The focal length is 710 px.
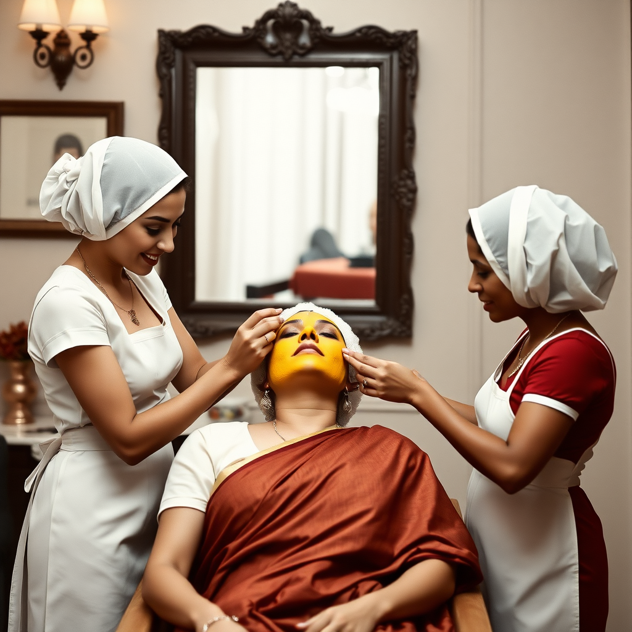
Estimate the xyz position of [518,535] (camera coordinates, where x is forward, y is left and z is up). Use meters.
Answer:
(1.70, -0.49, -0.53)

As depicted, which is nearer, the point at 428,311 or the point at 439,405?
the point at 439,405

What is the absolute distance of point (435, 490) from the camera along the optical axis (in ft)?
5.67

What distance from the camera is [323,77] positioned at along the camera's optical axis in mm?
3303

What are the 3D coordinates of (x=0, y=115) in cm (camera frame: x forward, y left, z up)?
(339, 152, 97)

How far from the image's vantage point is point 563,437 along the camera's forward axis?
1.55 metres

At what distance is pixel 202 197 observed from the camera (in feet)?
11.1

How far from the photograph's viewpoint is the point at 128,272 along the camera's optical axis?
204 centimetres

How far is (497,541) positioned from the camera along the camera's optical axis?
1.74 meters

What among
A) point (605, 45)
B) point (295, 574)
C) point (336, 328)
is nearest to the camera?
point (295, 574)

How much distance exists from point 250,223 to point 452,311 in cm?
105

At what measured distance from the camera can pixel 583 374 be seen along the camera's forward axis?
155 centimetres

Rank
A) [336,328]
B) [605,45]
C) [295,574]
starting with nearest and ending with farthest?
[295,574], [336,328], [605,45]

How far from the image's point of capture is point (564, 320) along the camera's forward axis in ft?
5.52

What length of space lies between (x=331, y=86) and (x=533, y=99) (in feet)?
3.09

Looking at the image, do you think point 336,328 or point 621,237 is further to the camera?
point 621,237

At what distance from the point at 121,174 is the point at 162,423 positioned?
1.97ft

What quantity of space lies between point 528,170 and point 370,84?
2.76ft

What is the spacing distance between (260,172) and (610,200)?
5.40 ft

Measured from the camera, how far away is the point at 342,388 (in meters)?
1.98

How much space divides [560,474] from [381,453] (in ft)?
1.39

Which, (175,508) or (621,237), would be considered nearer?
(175,508)

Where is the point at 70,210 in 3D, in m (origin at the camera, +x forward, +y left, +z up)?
(1.70, 0.59, 0.26)
